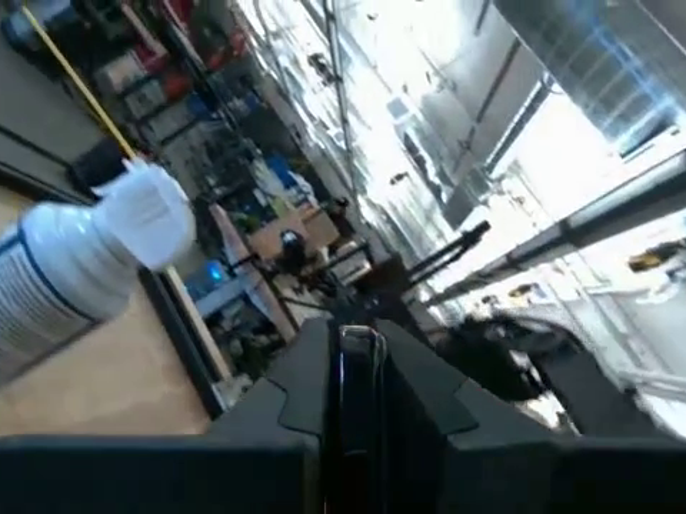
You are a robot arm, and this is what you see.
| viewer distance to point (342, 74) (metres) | 5.06 |
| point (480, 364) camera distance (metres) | 0.46 |
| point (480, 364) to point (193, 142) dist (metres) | 4.94 |
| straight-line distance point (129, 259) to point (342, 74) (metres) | 5.24 |
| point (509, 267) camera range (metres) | 3.91 |
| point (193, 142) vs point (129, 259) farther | point (193, 142) |
